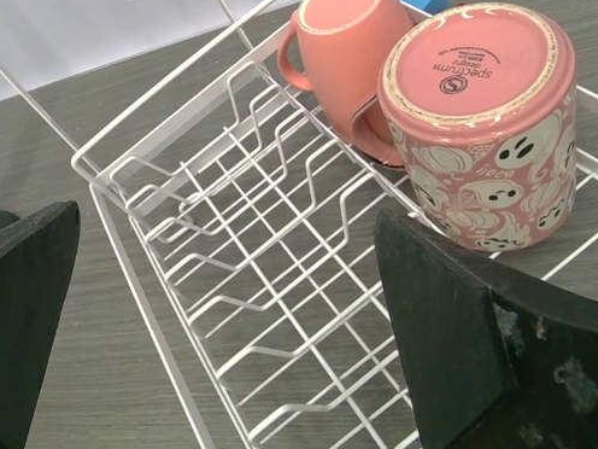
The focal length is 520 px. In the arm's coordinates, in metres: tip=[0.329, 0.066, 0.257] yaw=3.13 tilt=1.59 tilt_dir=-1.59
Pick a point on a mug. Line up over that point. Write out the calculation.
Mug: at (476, 86)
Going straight down, the gripper lands at: (410, 423)
Offset right in the image ≈ 0.086 m
Offset up in the image ≈ 0.094 m
Image right, in the arm's axes = (cos(yaw), sin(yaw)) = (cos(3.13), sin(3.13)) = (-1.000, 0.012)
Image up, in the arm's axes = (-sin(yaw), cos(yaw)) = (-0.012, -1.000)
Move = offset right · image right + offset up · image up = 0.086 · (-1.000, 0.012) + 0.094 · (-0.012, -1.000) = (-0.087, -0.093) m
Goal = tip + move = (0.329, 0.066) + (-0.087, -0.093) = (0.242, -0.027) m
Distance to move = √((-0.087)² + (-0.093)²) = 0.127 m
Lined up to begin with (within 0.02 m)? 0.127 ≥ 0.02, so no
